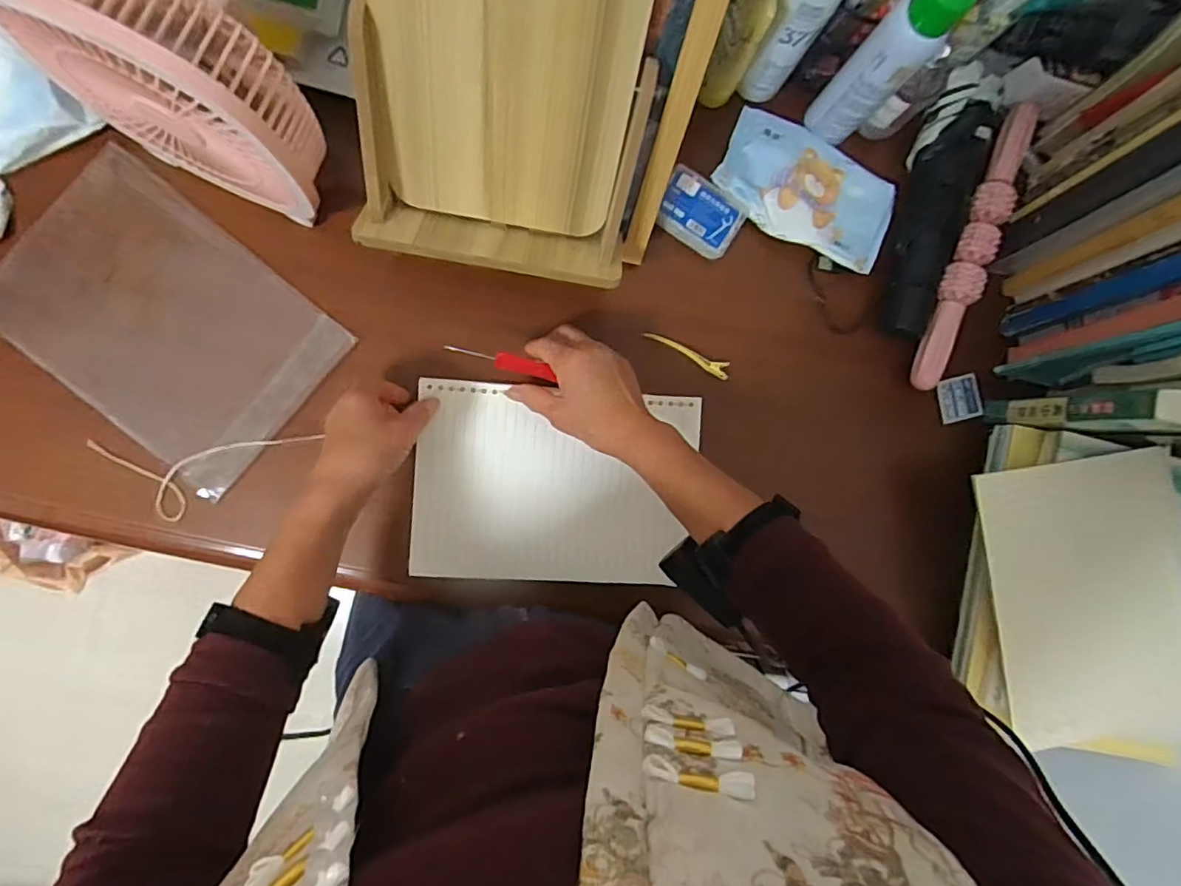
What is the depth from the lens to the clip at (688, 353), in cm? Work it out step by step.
Opposite edges: (643, 336), (727, 370)
Actual size parallel to the image plane: about 8.4 cm
Size in the image = sqrt((727 - 643)^2 + (370 - 336)^2) = 91 px
Focal length: about 570 px
Distance from the camera = focal length * actual size / size in the image = 570 * 8.4 / 91 = 52.6 cm
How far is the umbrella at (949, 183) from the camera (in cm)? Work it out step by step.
Opposite edges: (981, 64), (883, 327)
Actual size parallel to the image plane: about 25.1 cm
Size in the image = sqrt((981 - 883)^2 + (327 - 64)^2) = 281 px
Distance from the camera = focal length * actual size / size in the image = 570 * 25.1 / 281 = 50.9 cm
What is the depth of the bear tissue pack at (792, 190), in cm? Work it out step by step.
Opposite edges: (725, 151), (889, 227)
Actual size parallel to the image plane: about 16.7 cm
Size in the image = sqrt((889 - 725)^2 + (227 - 151)^2) = 181 px
Distance from the camera = focal length * actual size / size in the image = 570 * 16.7 / 181 = 52.6 cm
